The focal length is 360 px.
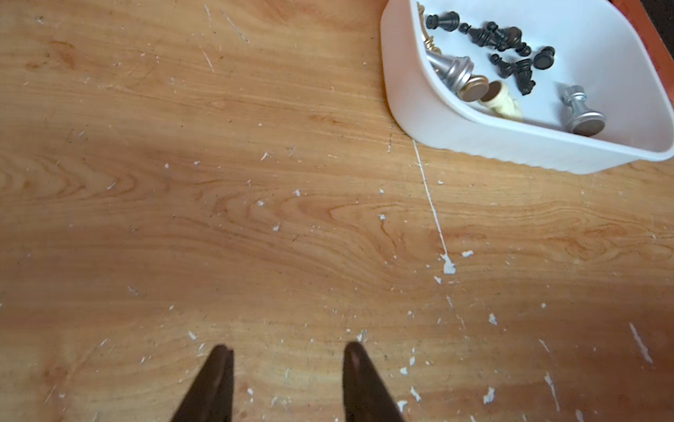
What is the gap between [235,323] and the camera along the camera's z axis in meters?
0.208

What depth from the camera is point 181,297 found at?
7.81 inches

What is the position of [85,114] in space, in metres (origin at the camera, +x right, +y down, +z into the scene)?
(-0.156, -0.055, 0.198)

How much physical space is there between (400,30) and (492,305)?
0.648 ft

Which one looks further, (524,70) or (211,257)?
(524,70)

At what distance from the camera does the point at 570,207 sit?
348 millimetres

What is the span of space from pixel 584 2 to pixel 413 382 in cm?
35.3

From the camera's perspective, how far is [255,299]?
21.5 centimetres

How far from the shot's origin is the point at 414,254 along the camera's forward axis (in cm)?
26.9

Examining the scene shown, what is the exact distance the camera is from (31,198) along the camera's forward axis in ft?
0.580

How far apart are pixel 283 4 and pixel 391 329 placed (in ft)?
0.815

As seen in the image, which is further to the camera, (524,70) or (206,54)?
(524,70)

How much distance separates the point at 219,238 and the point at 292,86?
12.2cm

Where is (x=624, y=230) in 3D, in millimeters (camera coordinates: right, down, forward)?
(252, 13, 367)

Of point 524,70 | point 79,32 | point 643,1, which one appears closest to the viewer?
point 79,32

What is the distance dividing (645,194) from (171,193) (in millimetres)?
439

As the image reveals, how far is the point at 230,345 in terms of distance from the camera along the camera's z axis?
204mm

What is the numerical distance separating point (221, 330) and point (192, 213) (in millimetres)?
65

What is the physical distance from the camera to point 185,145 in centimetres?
22.0

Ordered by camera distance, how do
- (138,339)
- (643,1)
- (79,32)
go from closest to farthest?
(138,339) → (79,32) → (643,1)

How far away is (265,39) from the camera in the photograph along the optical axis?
0.876 feet

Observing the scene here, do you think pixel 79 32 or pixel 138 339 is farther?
pixel 79 32

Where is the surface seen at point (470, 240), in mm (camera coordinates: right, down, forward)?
(97, 19, 293)
